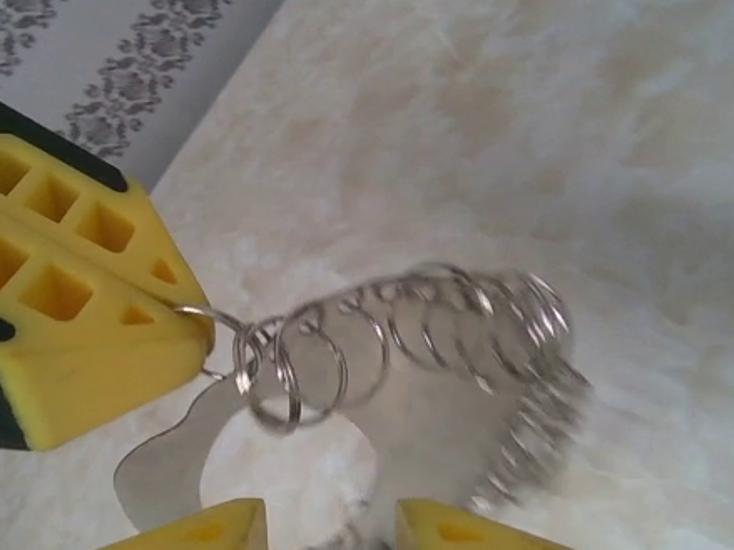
I need to know: is pixel (99, 196) nearer the camera than pixel (452, 251) is? Write 1 for yes and 0 for no.
1
Give the depth of pixel (263, 104) relative to the camera. In centimetres, please.
From the viewpoint of this photo, pixel (263, 104) is 61.0 cm away.
For my depth test, please say which of pixel (320, 455) and pixel (89, 381) is the farther object.
Of pixel (320, 455) and pixel (89, 381), the more distant from the viewpoint is pixel (320, 455).
How far back from the lens is pixel (395, 54) (centimetres)?
Pixel (395, 54) lies at roughly 49.3 cm from the camera.
Along the viewing direction, how far away is pixel (191, 156) (centimetres)?
Relative to the camera, pixel (191, 156) sits at a depth of 66.2 cm.
How long would a straight line from pixel (452, 251) to pixel (99, 196) be (centimetres)?
Measured in 3D, the distance from pixel (452, 251) to pixel (99, 196) is 23.0 cm.
Compute the norm of the vector from pixel (395, 54) to pixel (320, 455). In centimetres, please.
Going straight from pixel (395, 54) to pixel (320, 455) covers 30.8 cm.
I need the actual distance from pixel (191, 156) to pixel (263, 104), not the on-screen one. In centimetres, please.
Taking depth into account, pixel (191, 156) and pixel (263, 104) are 10.4 cm apart.
